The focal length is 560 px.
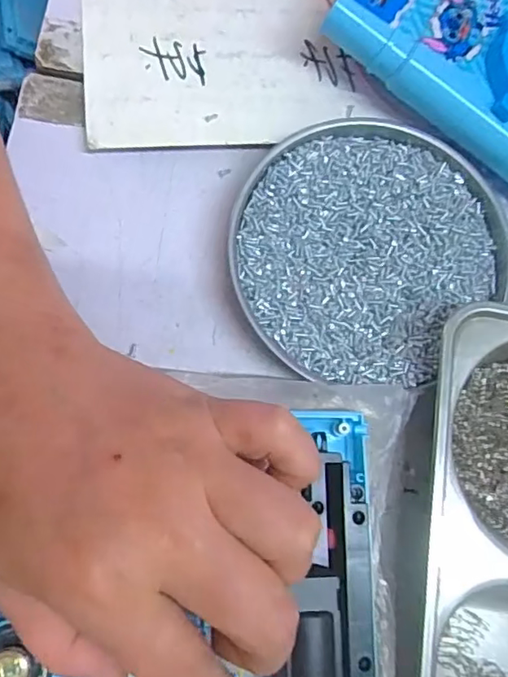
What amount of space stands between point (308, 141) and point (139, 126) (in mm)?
86

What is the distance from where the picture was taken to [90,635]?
0.525 feet

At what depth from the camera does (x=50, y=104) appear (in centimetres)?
28.8

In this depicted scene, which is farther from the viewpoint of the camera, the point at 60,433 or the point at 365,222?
the point at 365,222

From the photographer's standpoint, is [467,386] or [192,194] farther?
[192,194]

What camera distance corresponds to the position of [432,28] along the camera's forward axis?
269 mm

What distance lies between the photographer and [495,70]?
10.64 inches

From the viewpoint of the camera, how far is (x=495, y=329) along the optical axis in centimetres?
25.4

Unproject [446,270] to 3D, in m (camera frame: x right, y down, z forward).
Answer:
(0.095, -0.034, 0.278)

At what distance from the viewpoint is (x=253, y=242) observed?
273 millimetres

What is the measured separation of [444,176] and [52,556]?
24.5 cm

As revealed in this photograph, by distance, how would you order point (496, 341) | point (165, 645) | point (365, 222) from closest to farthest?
point (165, 645)
point (496, 341)
point (365, 222)

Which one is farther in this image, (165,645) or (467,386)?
(467,386)

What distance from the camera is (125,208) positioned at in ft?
0.930

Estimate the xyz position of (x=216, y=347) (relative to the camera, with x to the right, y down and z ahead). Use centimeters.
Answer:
(-1.8, 0.4, 27.4)

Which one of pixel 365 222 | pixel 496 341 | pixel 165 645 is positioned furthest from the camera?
pixel 365 222

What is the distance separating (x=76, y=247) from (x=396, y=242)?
159 mm

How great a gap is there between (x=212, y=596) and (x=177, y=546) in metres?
0.017

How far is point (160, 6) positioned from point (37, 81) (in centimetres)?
7.8

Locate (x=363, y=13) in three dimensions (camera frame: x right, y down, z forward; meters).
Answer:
(0.051, -0.152, 0.261)

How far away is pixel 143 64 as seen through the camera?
0.950ft

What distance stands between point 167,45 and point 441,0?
0.139 m

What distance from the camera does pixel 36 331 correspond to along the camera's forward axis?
188 mm
